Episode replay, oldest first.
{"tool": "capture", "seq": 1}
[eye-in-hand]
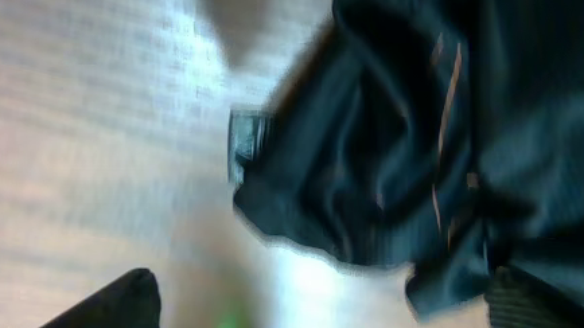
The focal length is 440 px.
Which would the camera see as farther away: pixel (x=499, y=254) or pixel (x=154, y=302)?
pixel (x=499, y=254)

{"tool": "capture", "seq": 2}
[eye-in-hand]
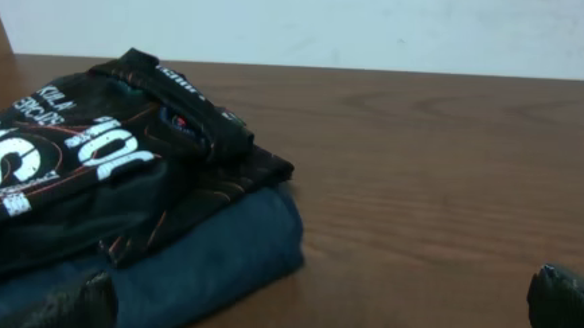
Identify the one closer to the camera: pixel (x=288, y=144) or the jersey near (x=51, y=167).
the jersey near (x=51, y=167)

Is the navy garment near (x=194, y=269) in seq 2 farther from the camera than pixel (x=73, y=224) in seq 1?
yes

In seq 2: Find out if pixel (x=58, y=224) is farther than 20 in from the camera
no

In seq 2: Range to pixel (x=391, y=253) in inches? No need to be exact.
around 13 in

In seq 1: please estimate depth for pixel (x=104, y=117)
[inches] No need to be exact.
around 6 in

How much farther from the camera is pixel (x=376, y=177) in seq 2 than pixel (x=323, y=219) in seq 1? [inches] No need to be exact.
10 in

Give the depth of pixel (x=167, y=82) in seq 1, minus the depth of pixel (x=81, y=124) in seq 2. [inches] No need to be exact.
-6 in

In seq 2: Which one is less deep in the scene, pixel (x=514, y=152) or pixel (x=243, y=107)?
pixel (x=514, y=152)

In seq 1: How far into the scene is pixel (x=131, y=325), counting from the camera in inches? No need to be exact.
around 3 in

